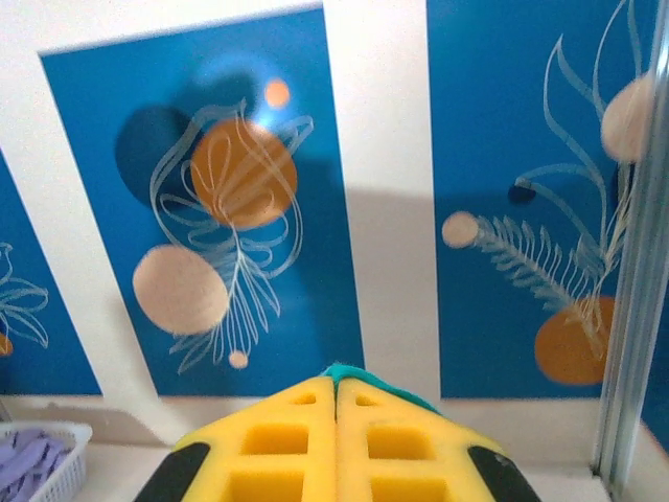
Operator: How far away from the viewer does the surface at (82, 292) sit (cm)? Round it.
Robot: 73 centimeters.
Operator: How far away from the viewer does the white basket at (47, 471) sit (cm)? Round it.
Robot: 74 centimeters.
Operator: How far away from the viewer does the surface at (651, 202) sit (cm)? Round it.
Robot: 51 centimeters.
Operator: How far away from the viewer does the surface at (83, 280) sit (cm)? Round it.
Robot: 72 centimeters.
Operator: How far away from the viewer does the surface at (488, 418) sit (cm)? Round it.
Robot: 70 centimeters.
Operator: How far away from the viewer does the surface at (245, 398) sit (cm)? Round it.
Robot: 77 centimeters.
